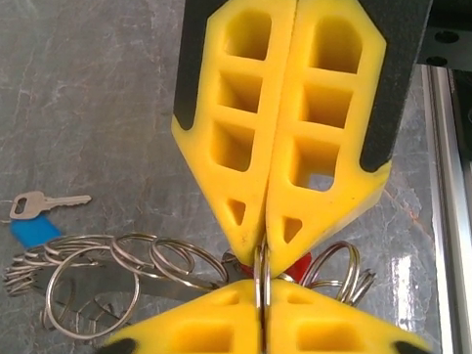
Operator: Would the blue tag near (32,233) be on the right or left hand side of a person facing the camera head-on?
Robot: right
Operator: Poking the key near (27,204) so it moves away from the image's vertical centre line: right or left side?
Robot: right
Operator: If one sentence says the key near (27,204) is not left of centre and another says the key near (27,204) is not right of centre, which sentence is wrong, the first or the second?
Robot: the first
